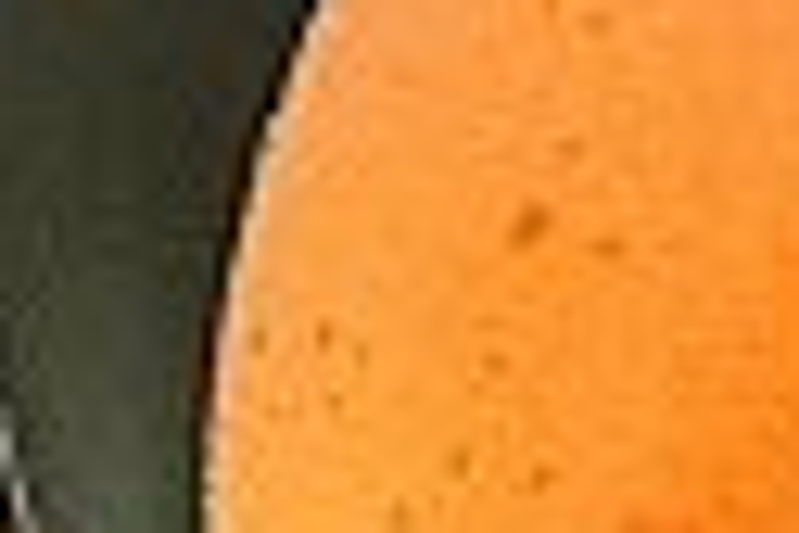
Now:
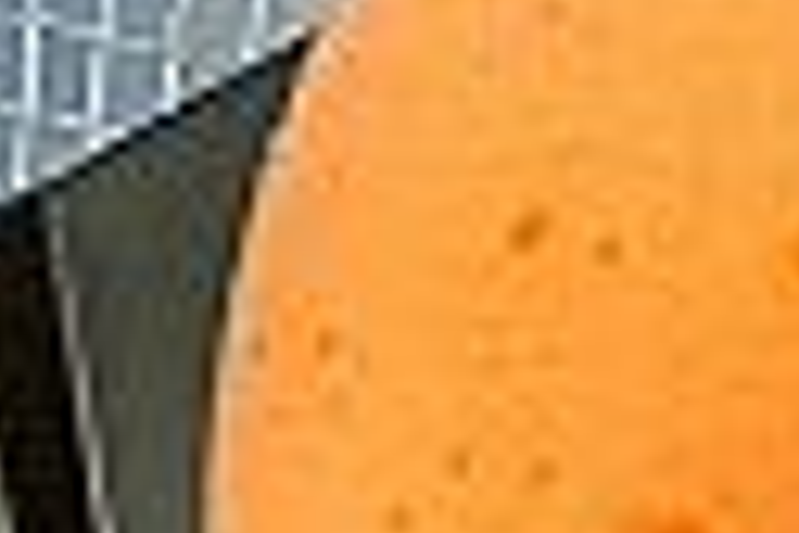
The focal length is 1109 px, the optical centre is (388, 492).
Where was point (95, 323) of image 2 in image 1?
out of view
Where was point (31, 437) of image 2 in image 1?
out of view
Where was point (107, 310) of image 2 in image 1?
out of view
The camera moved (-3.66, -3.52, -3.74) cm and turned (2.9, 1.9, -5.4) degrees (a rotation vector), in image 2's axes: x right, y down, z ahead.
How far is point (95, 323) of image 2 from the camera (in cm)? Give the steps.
In image 1: out of view, so can't triangulate
Depth ≈ 41.3 cm
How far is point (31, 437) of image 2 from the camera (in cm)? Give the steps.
In image 1: out of view, so can't triangulate
Depth ≈ 40.2 cm
